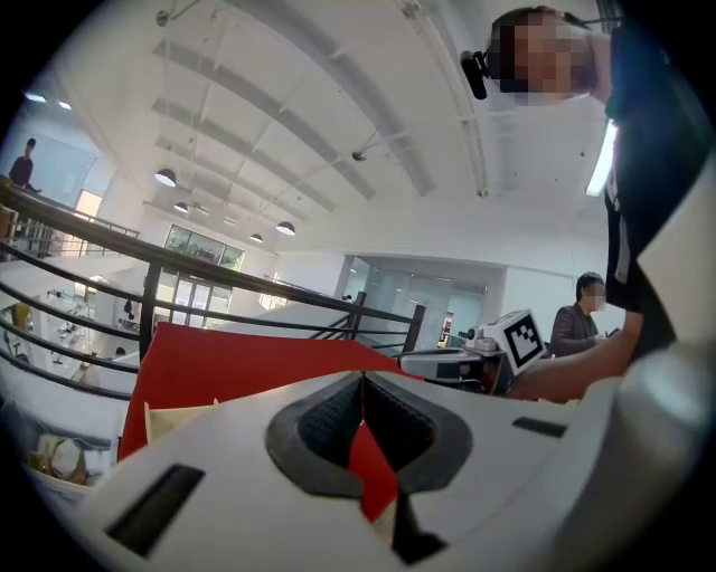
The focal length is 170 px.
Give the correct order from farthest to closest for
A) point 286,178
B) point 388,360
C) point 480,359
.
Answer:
point 286,178
point 388,360
point 480,359

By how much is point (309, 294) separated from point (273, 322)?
0.295m

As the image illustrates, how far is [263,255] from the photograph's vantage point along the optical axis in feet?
21.353

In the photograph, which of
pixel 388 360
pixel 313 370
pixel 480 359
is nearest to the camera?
pixel 480 359

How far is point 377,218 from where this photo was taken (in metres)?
3.936

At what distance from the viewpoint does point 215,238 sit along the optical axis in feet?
17.791

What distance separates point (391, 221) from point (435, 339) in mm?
3319

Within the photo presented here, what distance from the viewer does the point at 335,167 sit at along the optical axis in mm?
3227

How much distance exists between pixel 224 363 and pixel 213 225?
7553 millimetres

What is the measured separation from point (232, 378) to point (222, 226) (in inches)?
298.69

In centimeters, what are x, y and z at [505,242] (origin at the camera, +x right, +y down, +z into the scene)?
(230.3, -71.4, 217.2)

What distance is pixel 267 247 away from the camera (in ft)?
21.895

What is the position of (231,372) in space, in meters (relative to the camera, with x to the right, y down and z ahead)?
(-0.404, 0.266, 0.416)

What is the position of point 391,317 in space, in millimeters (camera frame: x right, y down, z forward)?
(380, 387, 2100)

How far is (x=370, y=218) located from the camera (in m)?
4.070

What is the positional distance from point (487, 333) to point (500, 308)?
8.866 feet

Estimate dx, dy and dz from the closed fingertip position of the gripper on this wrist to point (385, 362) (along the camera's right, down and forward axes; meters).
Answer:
(0.143, 0.413, 0.878)

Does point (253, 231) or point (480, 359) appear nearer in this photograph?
point (480, 359)

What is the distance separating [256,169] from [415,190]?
4.278 metres

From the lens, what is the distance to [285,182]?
398.9cm

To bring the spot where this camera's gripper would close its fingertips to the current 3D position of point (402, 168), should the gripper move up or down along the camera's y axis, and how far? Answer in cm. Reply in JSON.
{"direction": "up", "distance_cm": 225.1}

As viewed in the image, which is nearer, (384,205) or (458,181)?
(458,181)

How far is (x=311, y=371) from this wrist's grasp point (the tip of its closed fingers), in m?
0.629

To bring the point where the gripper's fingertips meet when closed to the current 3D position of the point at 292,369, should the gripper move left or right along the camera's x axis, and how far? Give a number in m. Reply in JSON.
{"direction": "left", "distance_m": 0.274}

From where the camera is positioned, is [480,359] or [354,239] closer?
[480,359]

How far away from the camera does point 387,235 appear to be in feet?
11.916

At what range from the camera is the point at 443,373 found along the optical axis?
0.641 feet
